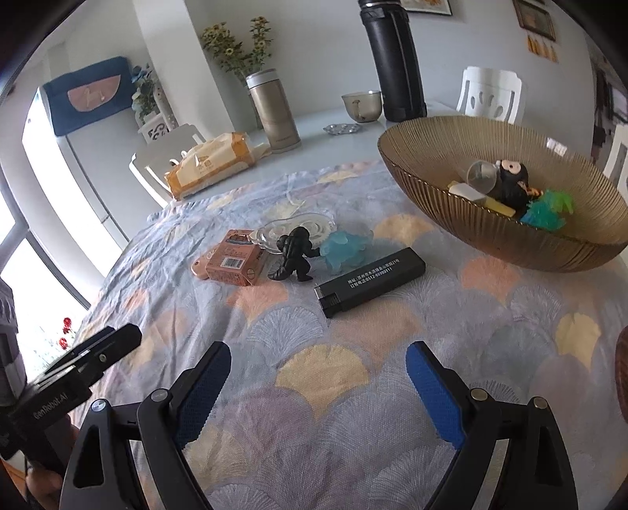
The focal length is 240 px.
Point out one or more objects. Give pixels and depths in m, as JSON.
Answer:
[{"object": "patterned cloth", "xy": [314, 392], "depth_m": 0.132}, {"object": "black lighter", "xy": [370, 281], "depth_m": 0.163}, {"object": "golden bowl", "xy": [510, 243], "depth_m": 0.100}, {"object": "orange box", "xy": [236, 265], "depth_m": 0.202}, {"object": "blue translucent toy", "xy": [345, 249], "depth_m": 0.172}]

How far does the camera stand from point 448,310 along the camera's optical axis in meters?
0.14

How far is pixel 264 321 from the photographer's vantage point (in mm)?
178

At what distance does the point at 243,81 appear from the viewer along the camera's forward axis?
68.5 cm

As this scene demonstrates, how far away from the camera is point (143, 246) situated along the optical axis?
347mm

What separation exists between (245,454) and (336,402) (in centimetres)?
6.5

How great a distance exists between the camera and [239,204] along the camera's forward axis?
0.33 m

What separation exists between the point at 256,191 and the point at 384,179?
0.19 metres

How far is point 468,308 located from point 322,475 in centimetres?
13.7

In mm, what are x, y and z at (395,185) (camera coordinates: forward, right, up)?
(261, 94, 110)

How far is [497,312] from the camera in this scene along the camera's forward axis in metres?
0.13

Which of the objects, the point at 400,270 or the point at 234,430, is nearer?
the point at 234,430

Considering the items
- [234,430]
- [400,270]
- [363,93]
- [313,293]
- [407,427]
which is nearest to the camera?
[407,427]

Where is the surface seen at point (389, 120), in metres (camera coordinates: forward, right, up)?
(0.494, 0.185, 0.397)

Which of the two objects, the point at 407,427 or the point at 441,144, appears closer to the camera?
the point at 407,427

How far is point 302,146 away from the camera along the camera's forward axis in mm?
463

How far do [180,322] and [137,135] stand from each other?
1.20m

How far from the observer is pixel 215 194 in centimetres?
39.7
